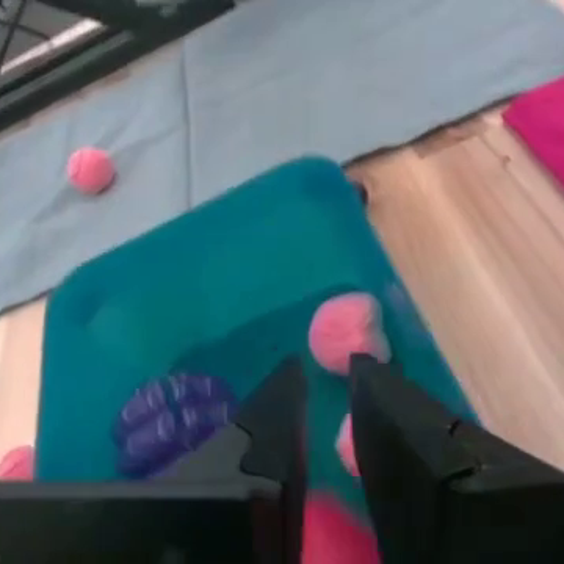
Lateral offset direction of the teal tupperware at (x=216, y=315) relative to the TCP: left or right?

Left.

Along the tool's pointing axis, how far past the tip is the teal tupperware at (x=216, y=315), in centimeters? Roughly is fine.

Around 12 cm.

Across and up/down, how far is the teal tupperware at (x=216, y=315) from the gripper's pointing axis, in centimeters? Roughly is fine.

Left by 4 cm; down by 4 cm.

